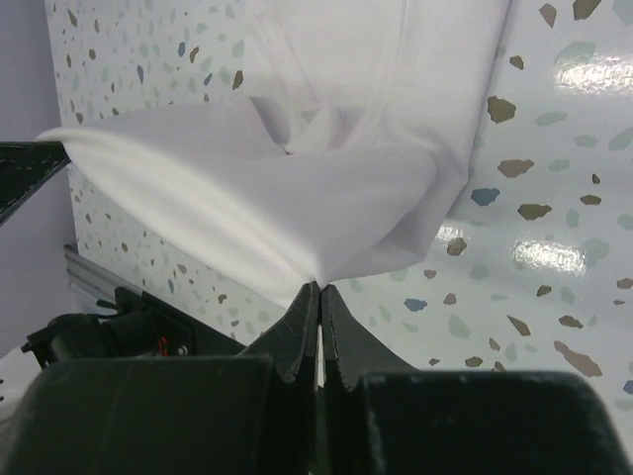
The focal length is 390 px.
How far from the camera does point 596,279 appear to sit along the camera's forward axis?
23.7 cm

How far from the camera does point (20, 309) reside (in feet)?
2.259

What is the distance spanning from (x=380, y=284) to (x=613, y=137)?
0.189 meters

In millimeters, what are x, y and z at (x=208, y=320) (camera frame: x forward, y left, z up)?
(499, 149, -98)

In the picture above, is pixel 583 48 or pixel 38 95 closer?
pixel 583 48

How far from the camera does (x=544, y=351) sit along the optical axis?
0.264m

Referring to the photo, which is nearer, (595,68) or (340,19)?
(595,68)

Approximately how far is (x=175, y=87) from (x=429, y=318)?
0.369 meters

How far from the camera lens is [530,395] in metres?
0.031

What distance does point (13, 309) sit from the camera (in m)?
0.680

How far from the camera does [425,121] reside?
0.907 ft

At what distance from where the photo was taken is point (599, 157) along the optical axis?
0.224 meters

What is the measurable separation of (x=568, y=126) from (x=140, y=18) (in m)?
0.464

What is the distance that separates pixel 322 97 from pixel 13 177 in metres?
0.230

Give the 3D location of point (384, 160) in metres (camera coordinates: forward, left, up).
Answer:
(0.242, -0.037, 0.051)

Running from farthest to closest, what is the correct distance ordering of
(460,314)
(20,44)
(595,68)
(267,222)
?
1. (20,44)
2. (460,314)
3. (595,68)
4. (267,222)

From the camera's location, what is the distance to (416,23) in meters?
0.268
